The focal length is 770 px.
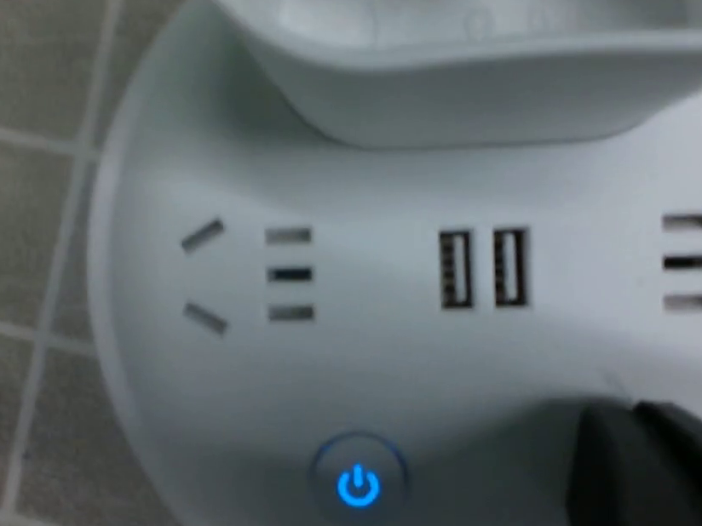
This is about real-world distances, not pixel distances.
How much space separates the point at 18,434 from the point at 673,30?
5.75 inches

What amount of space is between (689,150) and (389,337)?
5.9 centimetres

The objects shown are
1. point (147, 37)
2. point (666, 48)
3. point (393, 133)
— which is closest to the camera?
point (666, 48)

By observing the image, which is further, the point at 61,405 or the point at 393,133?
the point at 61,405

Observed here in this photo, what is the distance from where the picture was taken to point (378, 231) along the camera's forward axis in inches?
5.19

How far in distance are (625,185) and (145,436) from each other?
0.304 feet

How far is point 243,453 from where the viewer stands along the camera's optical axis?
13.3 cm

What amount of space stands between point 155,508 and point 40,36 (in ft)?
0.327

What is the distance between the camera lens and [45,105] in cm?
15.7

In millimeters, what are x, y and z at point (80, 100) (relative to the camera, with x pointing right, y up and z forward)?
(-55, 33, 157)

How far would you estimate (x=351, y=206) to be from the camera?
132 millimetres

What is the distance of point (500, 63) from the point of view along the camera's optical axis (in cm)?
8.2

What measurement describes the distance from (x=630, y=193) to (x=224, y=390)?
0.076 meters

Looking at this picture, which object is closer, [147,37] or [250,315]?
[250,315]

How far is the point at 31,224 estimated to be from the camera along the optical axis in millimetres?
157

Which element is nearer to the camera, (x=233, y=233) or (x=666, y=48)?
(x=666, y=48)

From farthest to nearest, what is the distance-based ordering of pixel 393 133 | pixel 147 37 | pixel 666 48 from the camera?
pixel 147 37 → pixel 393 133 → pixel 666 48

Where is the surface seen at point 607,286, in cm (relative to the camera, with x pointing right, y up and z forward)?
(4.3, -0.4, 13.1)

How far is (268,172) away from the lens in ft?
0.432

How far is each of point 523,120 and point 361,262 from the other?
0.037 metres

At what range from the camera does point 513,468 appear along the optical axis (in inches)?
5.20

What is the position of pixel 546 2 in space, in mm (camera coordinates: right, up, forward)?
(33, 44, 133)

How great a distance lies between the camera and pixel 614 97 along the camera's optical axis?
10.0 cm
